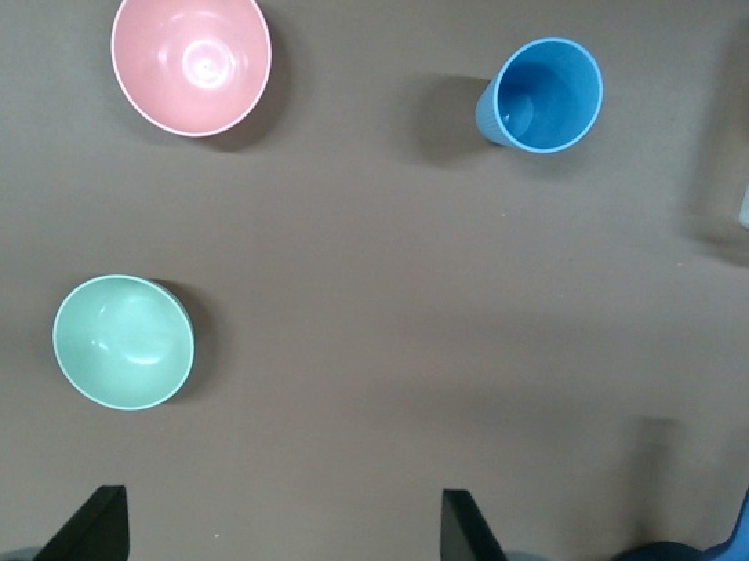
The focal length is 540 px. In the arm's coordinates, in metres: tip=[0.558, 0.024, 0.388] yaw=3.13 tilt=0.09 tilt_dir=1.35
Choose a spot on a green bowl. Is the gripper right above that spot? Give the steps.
Green bowl: at (123, 342)
Where the gripper would land: (317, 288)
Error right in the picture ~ -0.203 m
Error up in the picture ~ -0.055 m
Picture right, in the arm's axes = (cos(yaw), sin(yaw)) = (cos(3.13), sin(3.13)) = (-1.000, 0.012)
Picture up, in the arm's axes = (-sin(yaw), cos(yaw)) = (-0.012, -1.000)
Move = error right * picture right + error up * picture up = -0.203 * (-1.000, 0.012) + (-0.055) * (-0.012, -1.000) = (0.204, 0.053) m
Target = tip + move = (0.558, 0.024) + (0.204, 0.053) = (0.762, 0.077) m
Length of the move = sqrt(0.204**2 + 0.053**2) = 0.211 m
Lined up (within 0.02 m)? 0.211 >= 0.02, so no
